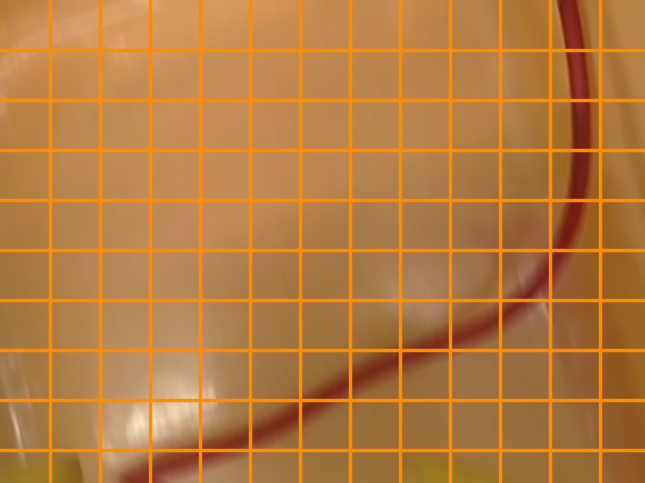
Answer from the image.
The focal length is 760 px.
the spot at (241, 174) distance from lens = 17 cm.
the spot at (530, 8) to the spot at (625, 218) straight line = 5 cm.
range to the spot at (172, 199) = 17 cm.
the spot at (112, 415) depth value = 17 cm.
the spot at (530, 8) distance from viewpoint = 15 cm.
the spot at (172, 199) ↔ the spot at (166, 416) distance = 5 cm.
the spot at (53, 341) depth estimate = 17 cm.
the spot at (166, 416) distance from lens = 17 cm.
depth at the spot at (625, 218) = 14 cm.
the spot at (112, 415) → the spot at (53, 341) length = 2 cm.
